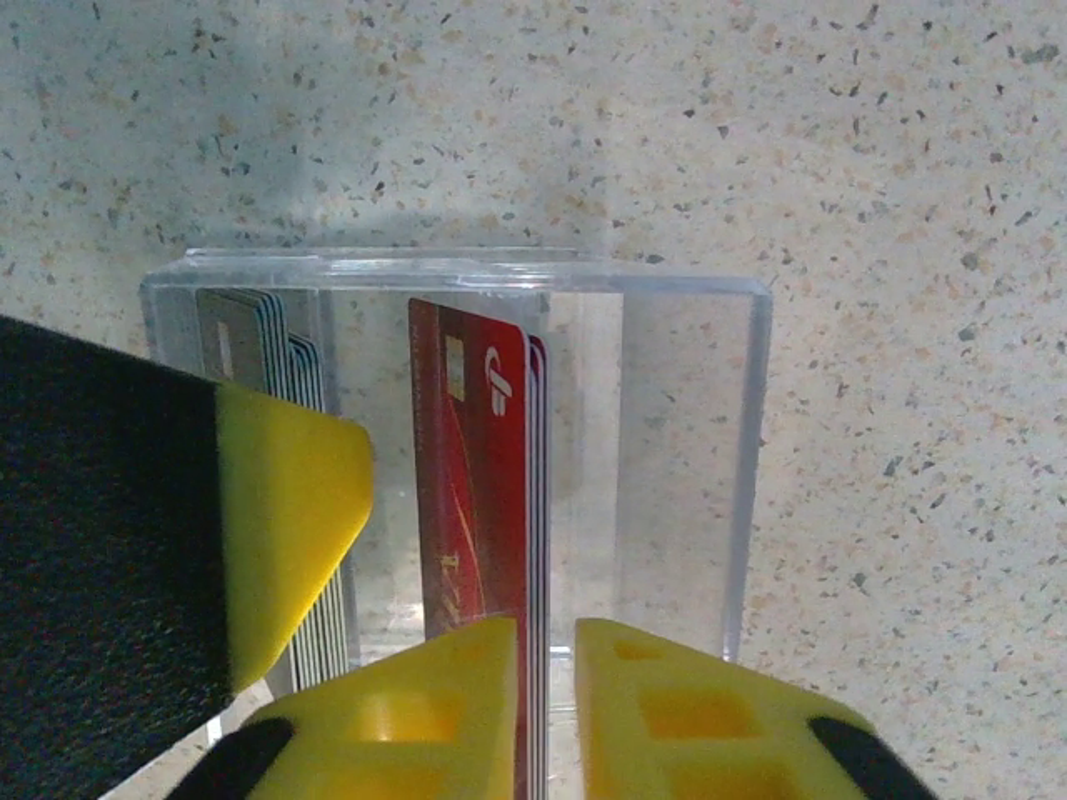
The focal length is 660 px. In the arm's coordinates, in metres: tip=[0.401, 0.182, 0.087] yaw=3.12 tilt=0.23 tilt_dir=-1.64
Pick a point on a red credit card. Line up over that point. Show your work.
Red credit card: at (469, 357)
Spot straight below the gripper: (544, 612)
Offset right in the image ≈ -0.012 m
Offset up in the image ≈ 0.038 m
Image right, in the arm's axes = (cos(yaw), sin(yaw)) = (cos(3.12), sin(3.12)) = (-1.000, 0.022)
Image up, in the arm's axes = (-sin(yaw), cos(yaw)) = (-0.022, -1.000)
Move = offset right × image right + offset up × image up = -0.012 × (-1.000, 0.022) + 0.038 × (-0.022, -1.000) = (0.011, -0.038) m
Target = tip + move = (0.401, 0.182) + (0.011, -0.038) = (0.412, 0.144) m
Length of the move = √(0.011² + (-0.038)²) = 0.040 m
Lined up before moving (within 0.02 m)? 0.040 ≥ 0.02, so no
